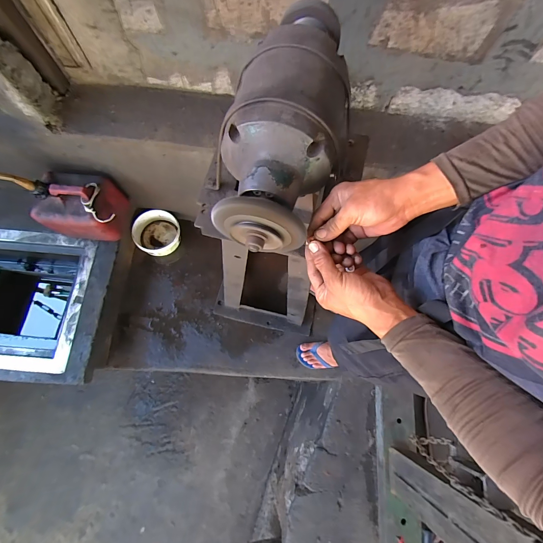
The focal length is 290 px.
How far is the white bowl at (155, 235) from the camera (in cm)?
133.4
